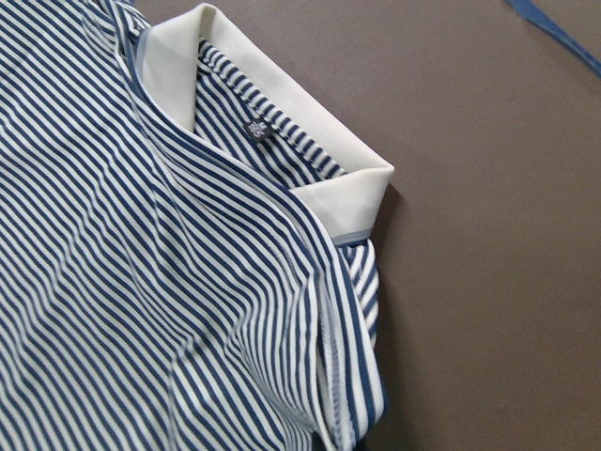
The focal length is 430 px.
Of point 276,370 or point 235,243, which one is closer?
point 276,370

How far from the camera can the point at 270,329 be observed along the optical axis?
8.69 inches

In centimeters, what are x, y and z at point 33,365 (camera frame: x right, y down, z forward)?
(-17.2, 9.1, 27.8)

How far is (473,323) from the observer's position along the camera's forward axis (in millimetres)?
241

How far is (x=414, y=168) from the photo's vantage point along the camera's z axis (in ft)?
0.834

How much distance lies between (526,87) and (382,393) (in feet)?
0.614

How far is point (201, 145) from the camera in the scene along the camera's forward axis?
242mm

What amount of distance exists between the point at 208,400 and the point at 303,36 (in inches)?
8.89

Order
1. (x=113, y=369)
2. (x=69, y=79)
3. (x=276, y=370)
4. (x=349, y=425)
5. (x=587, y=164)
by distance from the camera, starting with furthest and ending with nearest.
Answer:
(x=69, y=79) → (x=113, y=369) → (x=587, y=164) → (x=276, y=370) → (x=349, y=425)

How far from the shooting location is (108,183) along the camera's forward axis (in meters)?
0.272

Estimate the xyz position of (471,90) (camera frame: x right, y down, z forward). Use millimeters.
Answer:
(99, -78, 253)

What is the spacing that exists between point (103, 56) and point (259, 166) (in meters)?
0.135

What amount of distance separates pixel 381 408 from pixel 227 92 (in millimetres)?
193

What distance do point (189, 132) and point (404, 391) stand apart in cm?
19.0

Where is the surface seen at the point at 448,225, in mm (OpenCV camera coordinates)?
(84, 1, 248)

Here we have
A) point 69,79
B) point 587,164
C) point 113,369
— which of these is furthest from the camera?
point 69,79

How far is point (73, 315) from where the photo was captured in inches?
10.79

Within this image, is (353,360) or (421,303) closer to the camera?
(353,360)

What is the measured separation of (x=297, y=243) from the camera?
0.225m

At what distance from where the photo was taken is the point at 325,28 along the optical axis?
27.2 centimetres

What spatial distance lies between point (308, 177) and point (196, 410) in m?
0.146

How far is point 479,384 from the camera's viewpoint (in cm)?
23.7

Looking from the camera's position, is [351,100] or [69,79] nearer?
[351,100]
